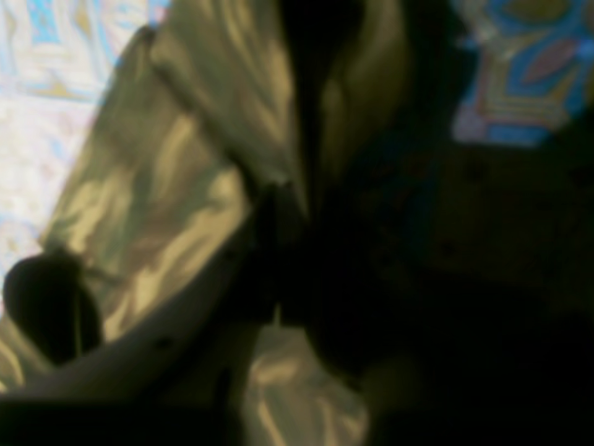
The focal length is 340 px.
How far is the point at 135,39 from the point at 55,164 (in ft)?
0.361

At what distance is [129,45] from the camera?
0.559 feet

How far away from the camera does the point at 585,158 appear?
0.114 metres

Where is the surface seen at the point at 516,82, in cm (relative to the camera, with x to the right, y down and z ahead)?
(7.6, -4.9, 11.5)

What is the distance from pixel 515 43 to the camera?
0.113 m

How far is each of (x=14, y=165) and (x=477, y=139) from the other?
296 millimetres

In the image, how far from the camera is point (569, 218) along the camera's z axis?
0.121 m

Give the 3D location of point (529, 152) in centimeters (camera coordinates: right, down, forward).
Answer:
(8.4, -2.5, 12.0)

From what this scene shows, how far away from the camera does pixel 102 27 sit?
0.179 metres

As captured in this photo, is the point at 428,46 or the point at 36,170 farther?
the point at 36,170

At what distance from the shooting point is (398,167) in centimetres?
13.3

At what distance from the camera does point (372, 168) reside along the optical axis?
0.132 meters

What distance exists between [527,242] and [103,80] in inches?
8.63

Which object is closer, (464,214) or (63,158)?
(464,214)

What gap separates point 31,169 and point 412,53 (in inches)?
10.10

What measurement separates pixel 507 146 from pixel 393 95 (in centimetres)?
4.6

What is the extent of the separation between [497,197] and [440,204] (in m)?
0.020

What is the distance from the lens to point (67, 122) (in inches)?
8.26

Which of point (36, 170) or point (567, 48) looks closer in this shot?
point (567, 48)

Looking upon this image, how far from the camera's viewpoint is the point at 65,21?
18.8 cm

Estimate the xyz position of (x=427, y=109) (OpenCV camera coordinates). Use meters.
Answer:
(0.050, -0.043, 0.128)
